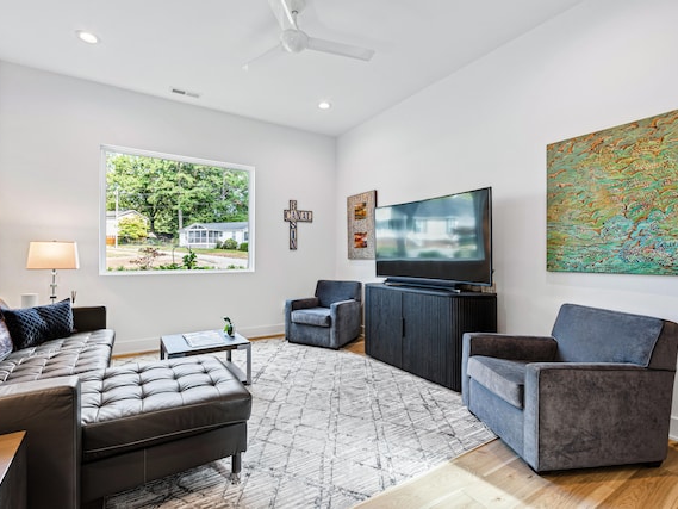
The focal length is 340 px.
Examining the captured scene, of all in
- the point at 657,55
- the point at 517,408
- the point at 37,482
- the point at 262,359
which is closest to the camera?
the point at 37,482

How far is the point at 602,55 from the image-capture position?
252 cm

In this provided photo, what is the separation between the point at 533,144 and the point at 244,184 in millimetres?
3477

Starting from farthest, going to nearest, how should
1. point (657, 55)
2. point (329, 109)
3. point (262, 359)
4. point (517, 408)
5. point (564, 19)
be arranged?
point (329, 109) > point (262, 359) > point (564, 19) > point (657, 55) > point (517, 408)

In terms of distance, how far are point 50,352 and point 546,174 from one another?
12.9 feet

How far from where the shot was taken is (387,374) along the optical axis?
130 inches

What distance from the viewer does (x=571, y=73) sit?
2687 mm

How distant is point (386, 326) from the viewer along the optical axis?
11.9 feet

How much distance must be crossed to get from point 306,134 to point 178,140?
6.08 ft

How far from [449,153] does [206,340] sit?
301 centimetres

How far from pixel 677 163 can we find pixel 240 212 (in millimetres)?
4297

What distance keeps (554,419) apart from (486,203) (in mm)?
1659

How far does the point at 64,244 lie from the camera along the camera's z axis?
310cm

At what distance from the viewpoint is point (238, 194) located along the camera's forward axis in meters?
4.73

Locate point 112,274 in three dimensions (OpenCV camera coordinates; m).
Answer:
(-2.55, 0.23, 3.77)

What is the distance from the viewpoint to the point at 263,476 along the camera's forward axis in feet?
5.74

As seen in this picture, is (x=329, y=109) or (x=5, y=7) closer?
(x=5, y=7)

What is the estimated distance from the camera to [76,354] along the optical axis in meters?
2.28

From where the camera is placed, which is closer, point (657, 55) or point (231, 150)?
point (657, 55)

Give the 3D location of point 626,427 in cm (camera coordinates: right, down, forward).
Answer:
(148, 89, 184)

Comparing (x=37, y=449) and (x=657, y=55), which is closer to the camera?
(x=37, y=449)

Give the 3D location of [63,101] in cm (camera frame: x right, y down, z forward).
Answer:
(-290, -161, 350)

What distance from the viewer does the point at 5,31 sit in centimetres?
279
